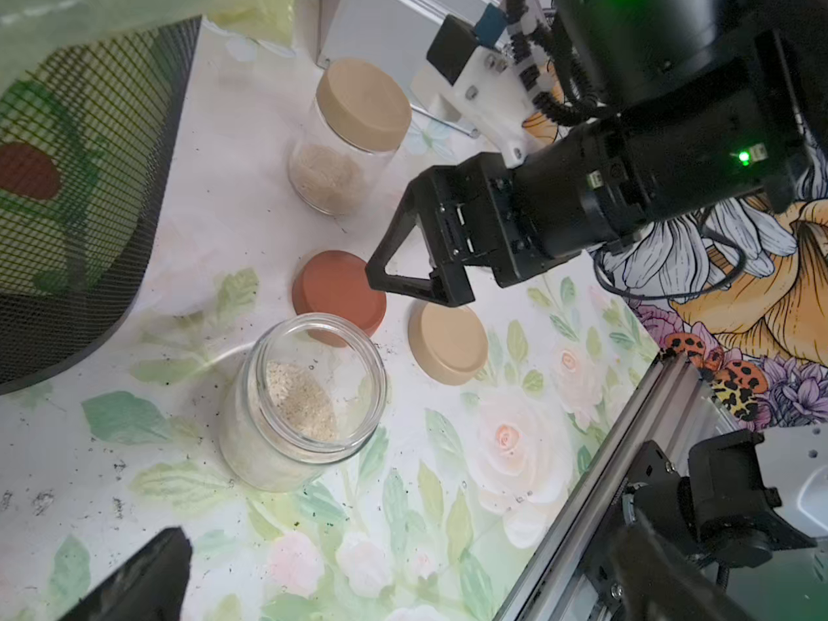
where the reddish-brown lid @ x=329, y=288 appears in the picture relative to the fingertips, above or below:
above
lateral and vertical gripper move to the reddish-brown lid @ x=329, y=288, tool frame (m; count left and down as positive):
[+0.068, +0.069]
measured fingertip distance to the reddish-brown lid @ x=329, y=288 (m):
0.293
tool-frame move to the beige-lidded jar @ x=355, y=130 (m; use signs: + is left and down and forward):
[+0.045, -0.044, +0.324]
